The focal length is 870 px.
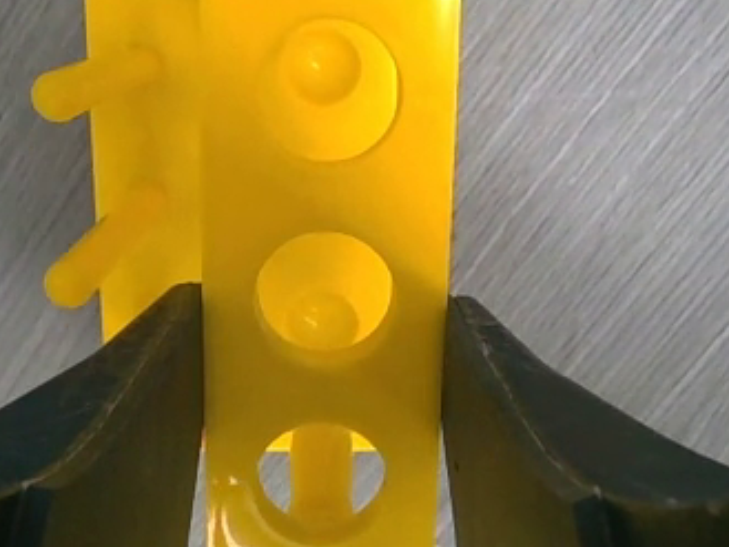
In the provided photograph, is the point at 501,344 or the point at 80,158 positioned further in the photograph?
the point at 80,158

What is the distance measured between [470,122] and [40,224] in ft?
0.371

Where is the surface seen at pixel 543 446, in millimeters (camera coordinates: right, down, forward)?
(17, 17, 86)

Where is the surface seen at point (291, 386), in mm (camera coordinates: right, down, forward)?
(-12, 18, 140)

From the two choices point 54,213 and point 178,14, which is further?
point 54,213

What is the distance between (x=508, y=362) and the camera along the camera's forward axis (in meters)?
0.112

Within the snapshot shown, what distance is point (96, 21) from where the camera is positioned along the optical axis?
189mm

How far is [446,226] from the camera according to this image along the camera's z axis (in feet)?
0.441

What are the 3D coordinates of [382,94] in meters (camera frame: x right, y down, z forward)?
(0.003, -0.026, 0.126)

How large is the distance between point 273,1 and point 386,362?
0.192 feet

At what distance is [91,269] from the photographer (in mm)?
163

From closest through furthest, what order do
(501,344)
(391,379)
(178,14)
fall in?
(501,344), (391,379), (178,14)

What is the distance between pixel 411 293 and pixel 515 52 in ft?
0.336

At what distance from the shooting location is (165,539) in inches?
4.53

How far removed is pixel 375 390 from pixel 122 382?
0.164 feet

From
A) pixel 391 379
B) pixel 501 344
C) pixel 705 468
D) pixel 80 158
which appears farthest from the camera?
pixel 80 158

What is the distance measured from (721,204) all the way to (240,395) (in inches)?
5.88

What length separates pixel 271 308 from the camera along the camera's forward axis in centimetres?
13.6

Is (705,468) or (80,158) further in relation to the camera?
(80,158)

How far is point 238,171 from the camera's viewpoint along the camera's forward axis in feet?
0.426

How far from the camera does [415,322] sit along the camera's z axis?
5.44 inches

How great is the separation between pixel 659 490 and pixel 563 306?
0.546 ft

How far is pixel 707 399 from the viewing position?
0.804 feet
